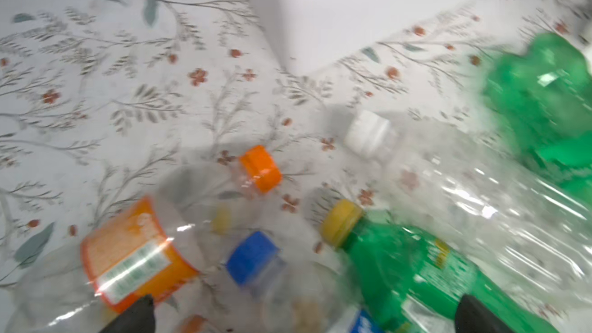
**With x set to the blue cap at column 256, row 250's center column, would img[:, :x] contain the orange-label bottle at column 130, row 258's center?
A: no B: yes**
B

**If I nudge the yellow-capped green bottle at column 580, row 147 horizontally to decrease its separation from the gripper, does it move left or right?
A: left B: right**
A

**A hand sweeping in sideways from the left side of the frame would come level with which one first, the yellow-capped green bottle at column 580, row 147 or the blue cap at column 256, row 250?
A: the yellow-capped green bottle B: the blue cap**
B

